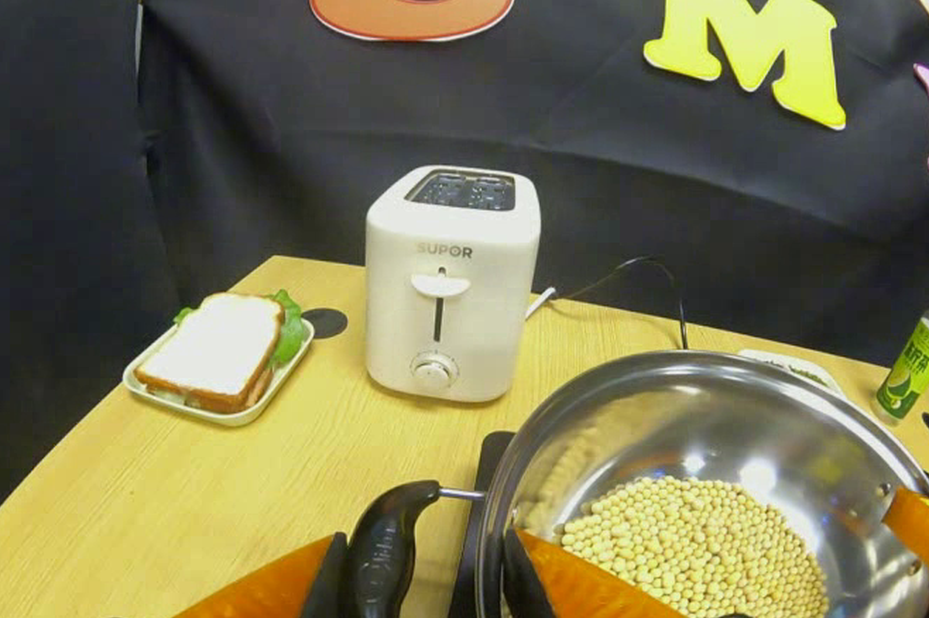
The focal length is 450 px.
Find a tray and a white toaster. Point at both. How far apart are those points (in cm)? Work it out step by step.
Tray: at (278, 374), depth ~ 34.6 cm
White toaster: at (455, 219), depth ~ 28.1 cm
Offset across the image ~ 18.2 cm
Depth offset = 34.6 - 28.1 = 6.5 cm
Distance = sqrt(offset across the image**2 + depth offset**2) = sqrt(18.2**2 + 6.5**2) = 19.3 cm
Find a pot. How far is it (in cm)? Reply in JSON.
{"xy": [668, 412], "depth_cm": 23.7}
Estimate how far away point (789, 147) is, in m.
0.419
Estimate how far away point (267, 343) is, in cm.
33.3
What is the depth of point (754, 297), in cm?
55.3
